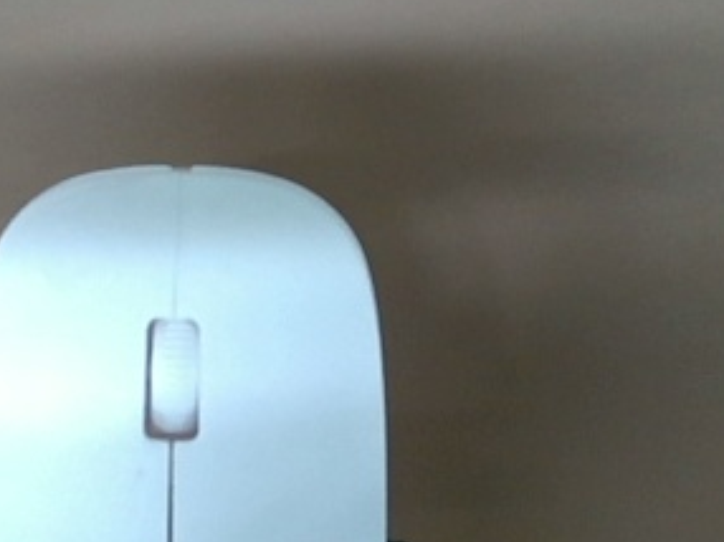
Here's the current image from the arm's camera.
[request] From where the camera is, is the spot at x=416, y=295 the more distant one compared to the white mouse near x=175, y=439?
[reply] yes
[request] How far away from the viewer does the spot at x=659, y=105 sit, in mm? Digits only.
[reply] 194
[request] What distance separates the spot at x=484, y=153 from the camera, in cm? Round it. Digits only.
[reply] 20
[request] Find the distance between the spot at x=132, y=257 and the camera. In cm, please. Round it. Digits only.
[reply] 13
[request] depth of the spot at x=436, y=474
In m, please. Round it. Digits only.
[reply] 0.22
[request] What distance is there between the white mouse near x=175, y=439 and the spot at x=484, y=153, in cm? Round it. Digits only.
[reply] 10
